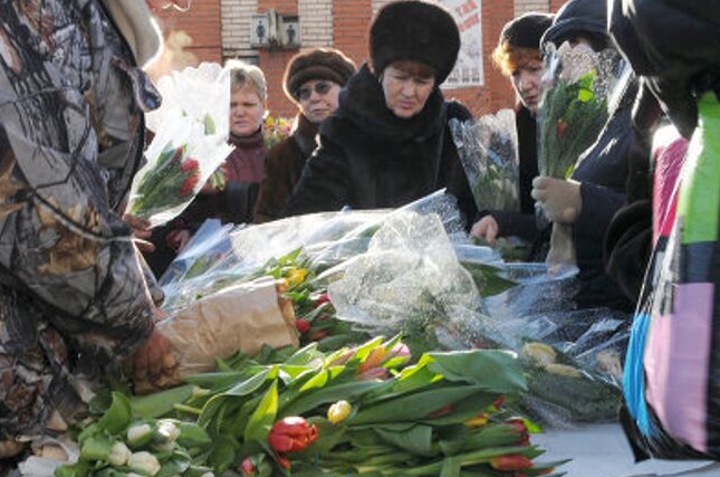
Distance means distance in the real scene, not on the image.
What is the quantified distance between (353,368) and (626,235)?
615 millimetres

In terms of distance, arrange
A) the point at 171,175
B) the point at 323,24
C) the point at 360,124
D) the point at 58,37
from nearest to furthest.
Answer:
the point at 58,37, the point at 171,175, the point at 360,124, the point at 323,24

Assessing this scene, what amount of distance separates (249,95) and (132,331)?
3.12 metres

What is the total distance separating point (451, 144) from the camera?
4.05 m

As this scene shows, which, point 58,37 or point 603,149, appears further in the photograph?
point 603,149

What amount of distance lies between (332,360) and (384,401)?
6.6 inches

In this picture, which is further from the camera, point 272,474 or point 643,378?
point 272,474

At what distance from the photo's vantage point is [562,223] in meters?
2.69

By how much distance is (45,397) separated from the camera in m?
1.80

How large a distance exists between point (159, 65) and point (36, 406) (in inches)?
47.5

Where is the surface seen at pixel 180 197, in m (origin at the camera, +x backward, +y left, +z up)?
(-2.53, 0.42, 0.10)

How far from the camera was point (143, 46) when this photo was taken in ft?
6.16

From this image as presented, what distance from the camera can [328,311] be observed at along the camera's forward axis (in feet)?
7.94

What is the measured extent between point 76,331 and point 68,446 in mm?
198

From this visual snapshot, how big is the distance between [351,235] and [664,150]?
121 cm

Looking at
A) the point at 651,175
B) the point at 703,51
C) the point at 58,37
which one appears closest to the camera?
the point at 703,51

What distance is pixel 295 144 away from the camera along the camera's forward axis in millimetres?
4748

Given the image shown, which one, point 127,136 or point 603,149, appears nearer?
point 127,136

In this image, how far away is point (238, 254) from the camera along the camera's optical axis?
2695 mm

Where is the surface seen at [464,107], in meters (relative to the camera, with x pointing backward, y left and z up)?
(-4.26, -0.41, 0.52)

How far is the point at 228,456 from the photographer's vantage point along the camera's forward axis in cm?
180

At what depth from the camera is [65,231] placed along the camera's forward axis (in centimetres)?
167

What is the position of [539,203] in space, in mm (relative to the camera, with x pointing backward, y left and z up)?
(-2696, -450, 87)
